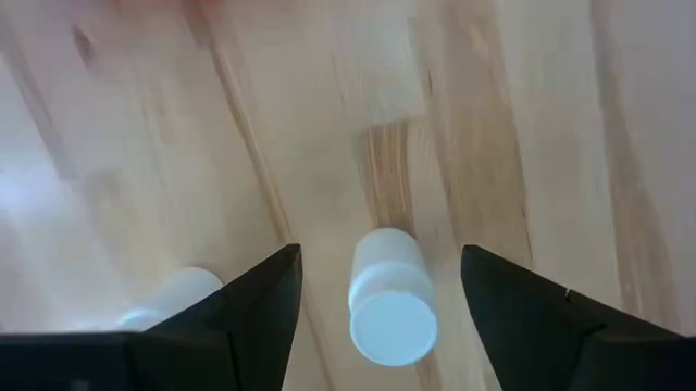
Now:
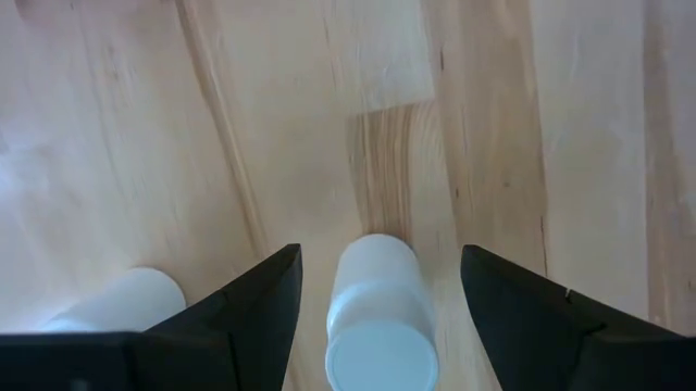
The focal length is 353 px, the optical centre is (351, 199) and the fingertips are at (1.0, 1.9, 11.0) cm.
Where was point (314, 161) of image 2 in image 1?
[329, 170]
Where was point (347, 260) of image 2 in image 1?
[361, 250]
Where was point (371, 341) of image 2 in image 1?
[385, 311]
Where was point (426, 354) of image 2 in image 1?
[429, 320]
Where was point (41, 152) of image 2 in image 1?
[104, 177]
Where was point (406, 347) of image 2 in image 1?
[412, 314]
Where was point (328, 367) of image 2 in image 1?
[353, 335]
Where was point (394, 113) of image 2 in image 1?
[393, 127]
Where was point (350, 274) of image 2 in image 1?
[364, 261]
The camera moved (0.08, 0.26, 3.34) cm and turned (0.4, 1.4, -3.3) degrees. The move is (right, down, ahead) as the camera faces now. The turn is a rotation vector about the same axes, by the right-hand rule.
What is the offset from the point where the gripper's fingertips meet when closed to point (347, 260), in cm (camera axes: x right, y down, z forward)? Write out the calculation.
In image 1: (361, 250)
Lens distortion: small
With the camera's turn undone = (361, 250) rotated by (-0.4, -1.4, 3.3) degrees = (349, 253)
Parallax in y = 253 - 260 = -7 px, too small to triangulate
Depth ≈ 15.5 cm
Right of the camera = (x - centre x) * depth / focal length = (347 - 351) * 15.5 / 353 = -0.2 cm
Down from the camera = (y - centre y) * depth / focal length = (260 - 199) * 15.5 / 353 = 2.7 cm
Offset = (right, down, depth) - fingertips = (-0.2, 2.7, 15.5) - (1.0, 1.9, 11.0) = (-1.2, 0.8, 4.5) cm
Between the fingers? no
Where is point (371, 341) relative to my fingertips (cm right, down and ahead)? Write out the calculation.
In image 1: (385, 311)
Lens distortion: small
With the camera's turn undone = (385, 311) rotated by (-0.4, -1.4, 3.3) degrees = (370, 315)
Parallax in y = 315 - 341 = -26 px
Pixels from centre = 315 - 199 = 116 px
Depth = (focal length * move down - pixels from centre * move ahead) / parallax = (353 * 0.26 - 116 * 3.34) / (-26) = (91.78 - 387.44) / (-26) = -295.66 / (-26) = 11.4 cm
Right of the camera = (x - centre x) * depth / focal length = (371 - 351) * 11.4 / 353 = 0.6 cm
Down from the camera = (y - centre y) * depth / focal length = (341 - 199) * 11.4 / 353 = 4.6 cm
Offset = (right, down, depth) - fingertips = (0.6, 4.6, 11.4) - (1.0, 1.9, 11.0) = (-0.4, 2.7, 0.4) cm
Between the fingers? no
